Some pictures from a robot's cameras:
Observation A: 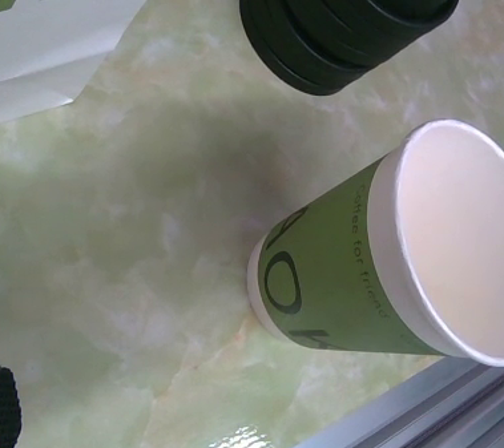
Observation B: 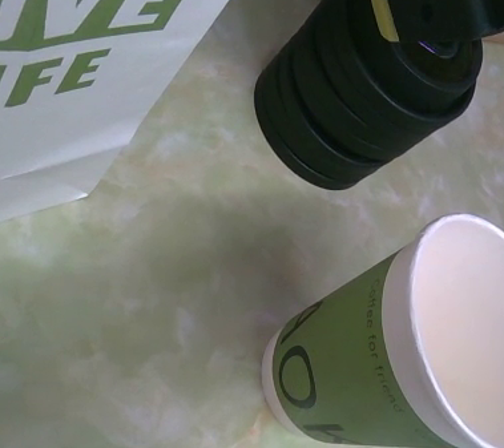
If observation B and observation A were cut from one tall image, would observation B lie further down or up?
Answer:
up
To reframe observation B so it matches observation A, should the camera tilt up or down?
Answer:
down
